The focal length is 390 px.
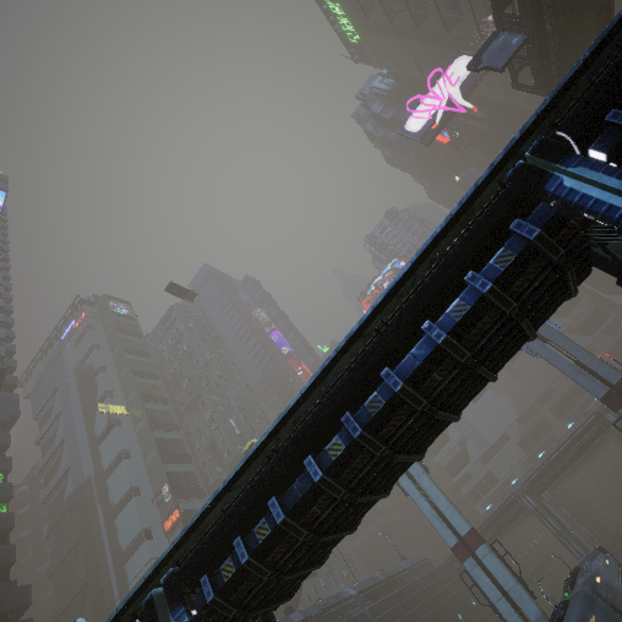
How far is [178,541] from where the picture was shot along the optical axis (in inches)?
392

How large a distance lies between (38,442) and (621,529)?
109 metres

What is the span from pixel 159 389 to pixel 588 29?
2788 inches

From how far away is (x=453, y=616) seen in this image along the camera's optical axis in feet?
139

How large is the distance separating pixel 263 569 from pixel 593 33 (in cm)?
3347

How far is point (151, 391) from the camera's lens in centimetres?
6781

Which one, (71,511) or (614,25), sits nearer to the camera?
(614,25)

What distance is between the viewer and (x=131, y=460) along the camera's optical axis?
56817mm

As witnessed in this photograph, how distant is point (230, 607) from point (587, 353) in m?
26.4

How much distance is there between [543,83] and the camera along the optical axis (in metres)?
26.3

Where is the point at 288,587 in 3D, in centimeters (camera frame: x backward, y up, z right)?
(-1054, -718, -58)

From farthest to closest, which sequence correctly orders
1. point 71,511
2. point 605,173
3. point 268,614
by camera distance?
point 71,511
point 268,614
point 605,173

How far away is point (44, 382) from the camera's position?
260ft

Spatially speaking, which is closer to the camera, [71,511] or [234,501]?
[234,501]

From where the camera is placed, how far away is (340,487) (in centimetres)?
868

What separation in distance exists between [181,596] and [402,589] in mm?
38195

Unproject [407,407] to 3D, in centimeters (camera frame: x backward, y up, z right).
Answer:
(-832, -201, 203)

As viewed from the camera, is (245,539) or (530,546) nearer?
(245,539)

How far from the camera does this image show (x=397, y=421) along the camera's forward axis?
8.40 m

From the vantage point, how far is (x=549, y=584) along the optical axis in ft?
226

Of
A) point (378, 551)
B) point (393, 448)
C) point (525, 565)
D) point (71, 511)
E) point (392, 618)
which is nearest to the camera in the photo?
point (393, 448)

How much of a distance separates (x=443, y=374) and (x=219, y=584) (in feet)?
23.6

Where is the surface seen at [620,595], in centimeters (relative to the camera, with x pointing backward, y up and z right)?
(-2487, -1765, 1924)
